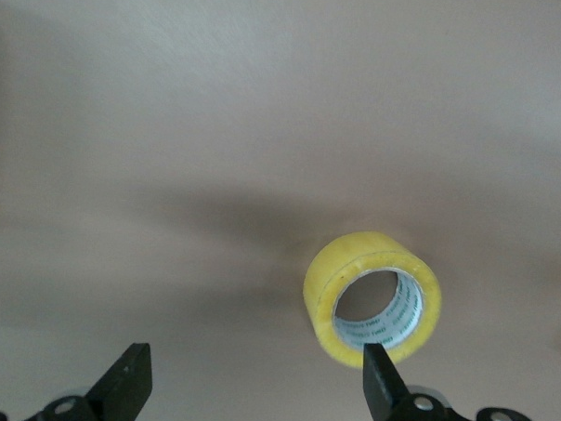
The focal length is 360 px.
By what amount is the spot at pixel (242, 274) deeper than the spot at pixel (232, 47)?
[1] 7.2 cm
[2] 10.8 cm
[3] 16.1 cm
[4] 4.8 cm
4
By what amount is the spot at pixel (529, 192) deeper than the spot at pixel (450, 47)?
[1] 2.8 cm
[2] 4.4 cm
2
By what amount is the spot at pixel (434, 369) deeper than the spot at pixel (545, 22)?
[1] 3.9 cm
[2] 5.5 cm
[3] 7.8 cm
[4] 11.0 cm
3
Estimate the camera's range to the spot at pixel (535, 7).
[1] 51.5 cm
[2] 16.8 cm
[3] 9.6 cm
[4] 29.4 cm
4
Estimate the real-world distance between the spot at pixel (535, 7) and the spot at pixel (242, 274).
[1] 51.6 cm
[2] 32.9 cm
2
